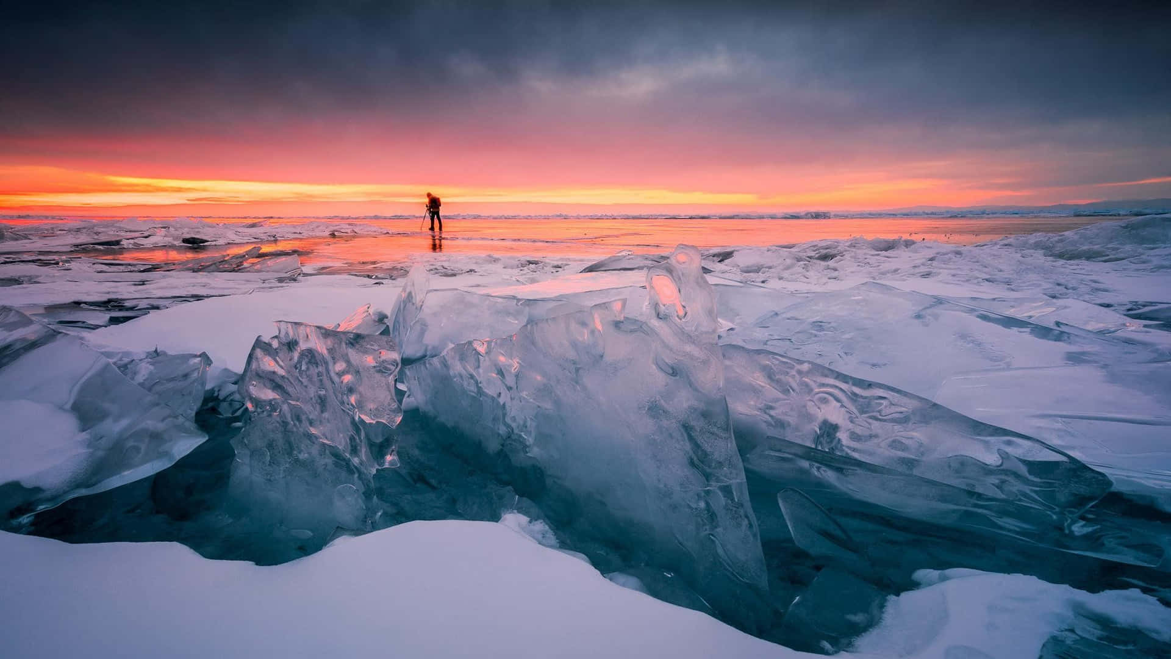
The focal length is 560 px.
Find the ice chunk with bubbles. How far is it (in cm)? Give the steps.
Position in the image: (895, 431)
Endpoints: (726, 381), (1106, 490)
Span in pixels = sqrt((1106 - 726)^2 + (490 - 381)^2) = 395 px
True span: about 105.0 cm
Distance from the camera = focal length * true span / span in pixels = 560 * 105.0 / 395 = 148.9 cm
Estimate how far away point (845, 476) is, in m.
1.446
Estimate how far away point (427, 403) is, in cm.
179.3
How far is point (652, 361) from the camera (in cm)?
140.1
